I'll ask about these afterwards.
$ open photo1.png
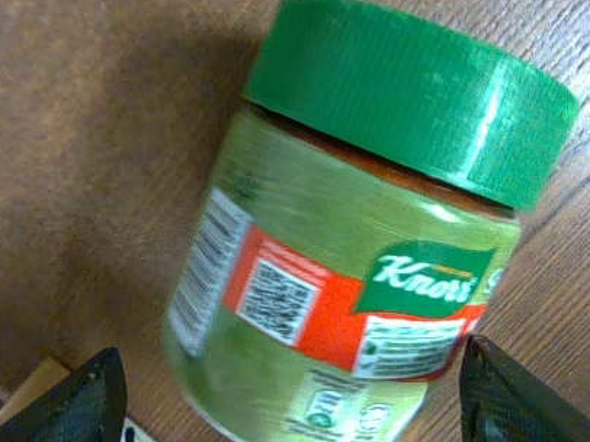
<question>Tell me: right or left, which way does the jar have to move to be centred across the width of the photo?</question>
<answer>left</answer>
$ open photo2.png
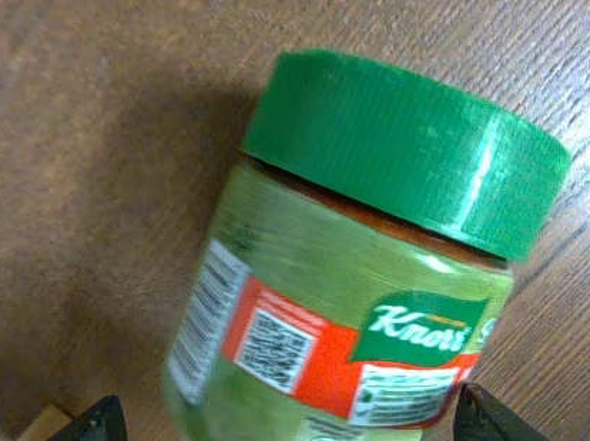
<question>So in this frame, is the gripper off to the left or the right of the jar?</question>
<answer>left</answer>
